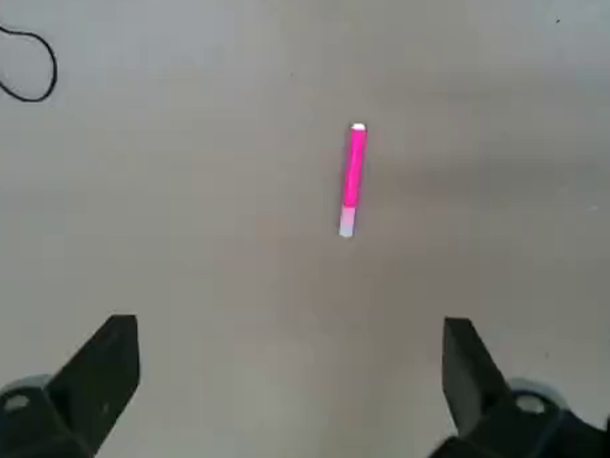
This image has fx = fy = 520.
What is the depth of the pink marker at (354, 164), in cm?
61.0
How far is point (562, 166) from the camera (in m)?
0.602
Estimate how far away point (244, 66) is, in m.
0.580
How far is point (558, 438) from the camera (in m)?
0.088
